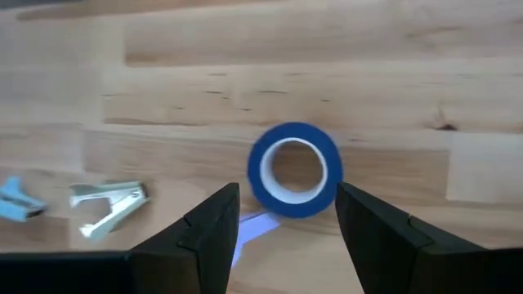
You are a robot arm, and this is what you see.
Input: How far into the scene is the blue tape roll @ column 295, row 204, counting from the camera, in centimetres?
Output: 17.0 cm
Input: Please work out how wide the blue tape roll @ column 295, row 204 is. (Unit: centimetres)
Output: 6.0 cm
